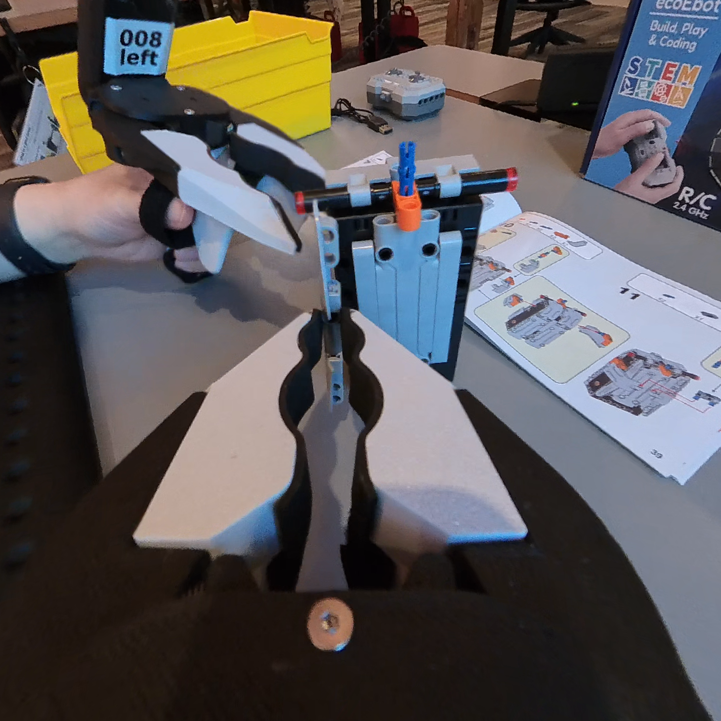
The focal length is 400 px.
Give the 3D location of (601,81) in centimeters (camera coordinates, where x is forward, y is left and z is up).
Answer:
(42.5, -25.1, 29.4)

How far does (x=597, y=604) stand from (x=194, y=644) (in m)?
0.054

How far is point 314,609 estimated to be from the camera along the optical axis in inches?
2.08

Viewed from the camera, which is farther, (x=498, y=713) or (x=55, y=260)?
(x=55, y=260)

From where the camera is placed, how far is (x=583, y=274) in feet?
0.874

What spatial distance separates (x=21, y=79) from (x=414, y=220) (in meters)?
2.018

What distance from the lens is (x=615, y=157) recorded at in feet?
1.059

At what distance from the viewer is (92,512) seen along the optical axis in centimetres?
6.6

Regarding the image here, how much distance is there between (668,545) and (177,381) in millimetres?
247

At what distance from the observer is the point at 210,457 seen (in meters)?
0.077

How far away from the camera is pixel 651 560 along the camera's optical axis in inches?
6.35

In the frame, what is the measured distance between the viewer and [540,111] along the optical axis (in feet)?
1.516

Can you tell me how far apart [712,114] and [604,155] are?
0.243 feet

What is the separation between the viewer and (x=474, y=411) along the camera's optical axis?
0.091 m

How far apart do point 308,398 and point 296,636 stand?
0.062 m

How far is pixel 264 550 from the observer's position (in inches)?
2.79

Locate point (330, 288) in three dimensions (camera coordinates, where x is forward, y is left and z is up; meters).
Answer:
(0.140, 0.011, 0.026)

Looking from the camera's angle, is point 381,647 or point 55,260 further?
point 55,260

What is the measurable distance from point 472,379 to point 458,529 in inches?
6.38

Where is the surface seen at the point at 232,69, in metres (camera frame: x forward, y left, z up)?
(0.378, 0.129, 0.290)
